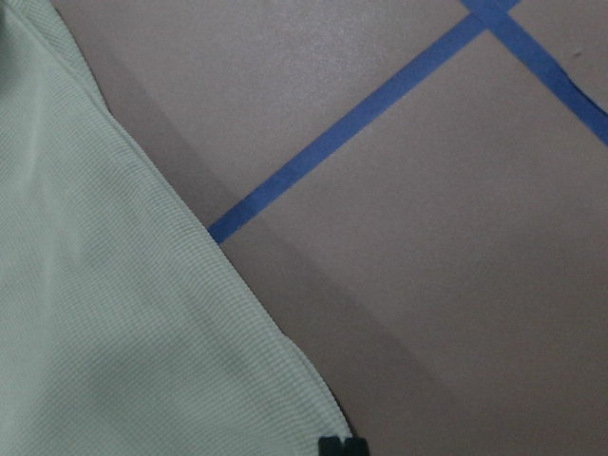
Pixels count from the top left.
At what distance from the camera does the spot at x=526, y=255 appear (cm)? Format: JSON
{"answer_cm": 17}
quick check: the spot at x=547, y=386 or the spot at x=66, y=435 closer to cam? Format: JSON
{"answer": "spot at x=547, y=386"}
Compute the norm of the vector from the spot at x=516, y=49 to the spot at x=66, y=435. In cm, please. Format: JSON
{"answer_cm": 26}
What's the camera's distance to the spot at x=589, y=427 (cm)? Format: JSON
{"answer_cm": 16}
